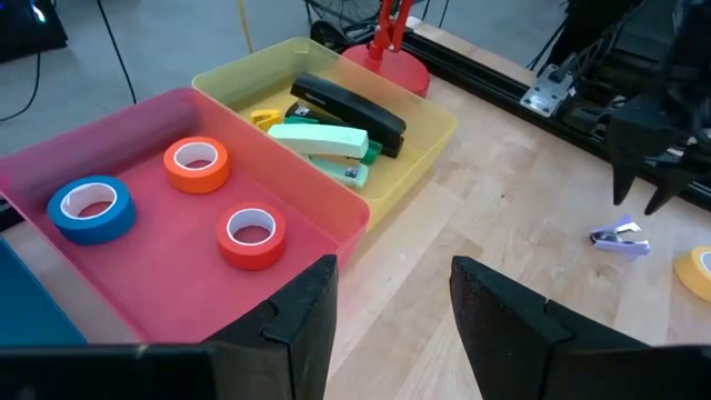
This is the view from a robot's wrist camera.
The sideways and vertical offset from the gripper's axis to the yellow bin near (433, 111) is 3.2 in right and 0.5 in up.
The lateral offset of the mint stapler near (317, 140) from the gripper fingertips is 2.2 in left.
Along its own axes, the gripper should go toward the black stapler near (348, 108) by 0.9 in left and 0.6 in up.
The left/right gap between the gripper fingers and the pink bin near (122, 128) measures 9.5 in left.
